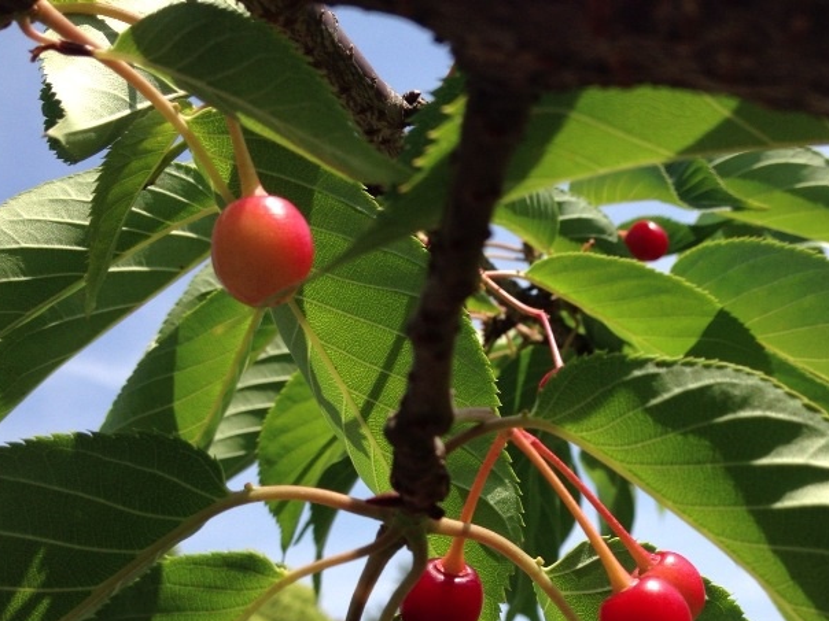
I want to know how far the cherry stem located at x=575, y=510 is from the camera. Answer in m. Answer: Estimated at 0.209 metres.
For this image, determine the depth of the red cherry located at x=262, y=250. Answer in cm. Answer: Its depth is about 18.3 centimetres.
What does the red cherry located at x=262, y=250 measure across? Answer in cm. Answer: Around 1.2 centimetres, I'd say.
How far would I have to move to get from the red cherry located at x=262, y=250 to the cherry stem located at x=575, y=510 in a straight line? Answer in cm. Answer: Roughly 5.5 centimetres.
